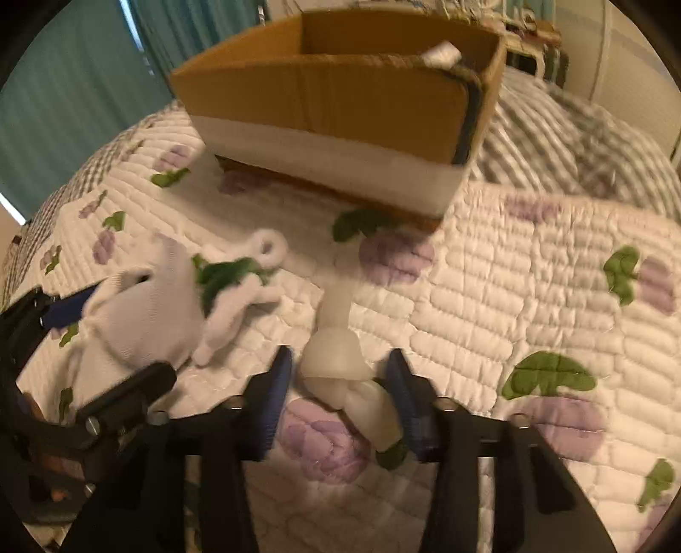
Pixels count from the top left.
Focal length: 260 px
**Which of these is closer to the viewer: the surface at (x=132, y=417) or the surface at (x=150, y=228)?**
The surface at (x=132, y=417).

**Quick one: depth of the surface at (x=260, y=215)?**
Roughly 0.182 m.

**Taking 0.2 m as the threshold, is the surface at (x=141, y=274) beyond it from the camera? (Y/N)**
N.

